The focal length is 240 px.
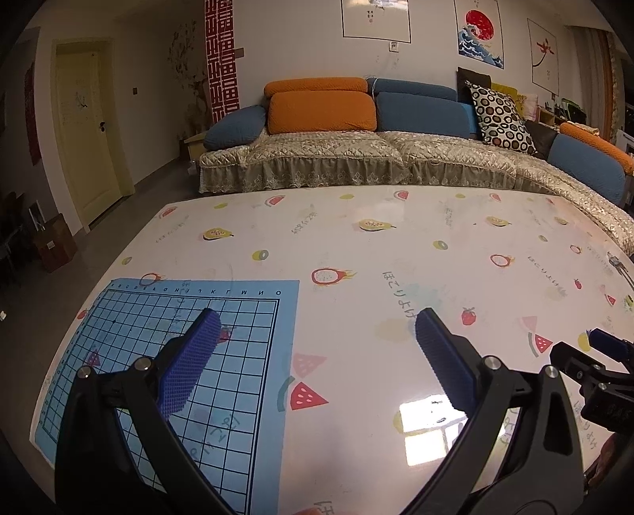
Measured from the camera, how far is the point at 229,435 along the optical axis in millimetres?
157

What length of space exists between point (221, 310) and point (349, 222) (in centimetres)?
26.9

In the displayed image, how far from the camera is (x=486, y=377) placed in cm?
5.8

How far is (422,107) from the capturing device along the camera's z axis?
4.819 ft

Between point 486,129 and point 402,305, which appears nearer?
point 402,305

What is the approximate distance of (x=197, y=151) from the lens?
1539mm

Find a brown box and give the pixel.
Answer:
[56,242]

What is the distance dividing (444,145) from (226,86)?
176.7cm

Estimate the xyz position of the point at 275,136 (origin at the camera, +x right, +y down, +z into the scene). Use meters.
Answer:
(-0.269, -0.689, 1.395)

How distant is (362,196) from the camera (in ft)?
1.75

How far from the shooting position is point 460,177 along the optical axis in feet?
3.56

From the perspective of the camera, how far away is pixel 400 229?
16.41 inches

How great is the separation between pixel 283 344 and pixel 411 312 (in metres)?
0.15

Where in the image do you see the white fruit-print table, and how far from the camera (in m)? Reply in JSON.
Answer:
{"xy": [396, 246], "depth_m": 0.376}

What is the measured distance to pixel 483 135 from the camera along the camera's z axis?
1.46 metres

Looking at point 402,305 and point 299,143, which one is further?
point 299,143

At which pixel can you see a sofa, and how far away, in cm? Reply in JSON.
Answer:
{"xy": [357, 159], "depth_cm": 106.7}

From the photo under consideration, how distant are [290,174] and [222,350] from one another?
98.3 cm

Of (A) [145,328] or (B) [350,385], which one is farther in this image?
(A) [145,328]

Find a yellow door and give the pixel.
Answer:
(87, 135)

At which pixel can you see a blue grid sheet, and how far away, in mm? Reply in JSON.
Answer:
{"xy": [146, 335], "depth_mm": 242}

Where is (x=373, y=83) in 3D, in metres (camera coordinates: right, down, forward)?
(0.407, -1.228, 1.504)
